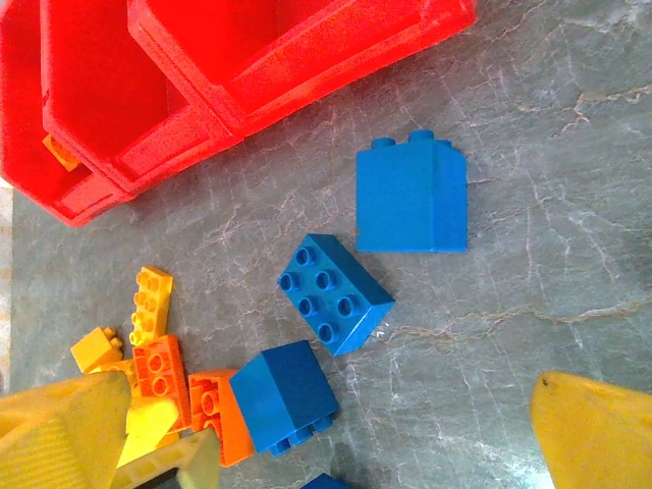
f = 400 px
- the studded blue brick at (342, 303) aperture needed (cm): 4.9
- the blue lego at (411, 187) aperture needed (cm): 4.2
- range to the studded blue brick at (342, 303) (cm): 17.0
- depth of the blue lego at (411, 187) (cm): 13.8
